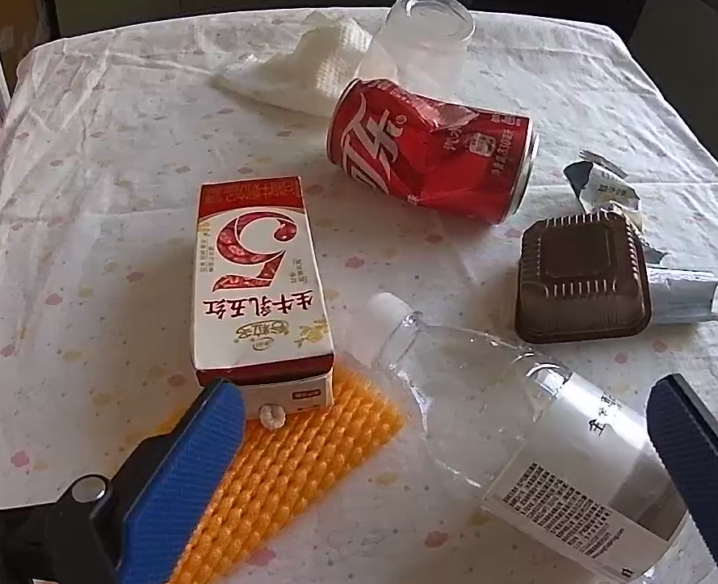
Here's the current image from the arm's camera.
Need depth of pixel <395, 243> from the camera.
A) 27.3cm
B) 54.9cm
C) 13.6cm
A
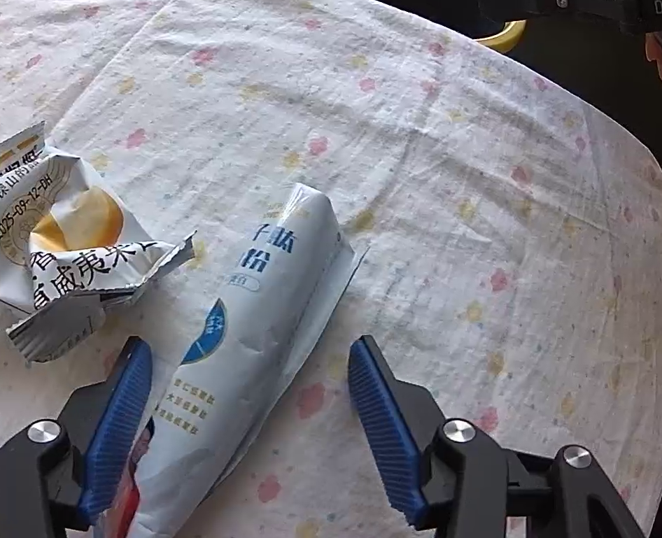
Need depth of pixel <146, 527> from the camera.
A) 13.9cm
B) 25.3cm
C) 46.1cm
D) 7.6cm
D
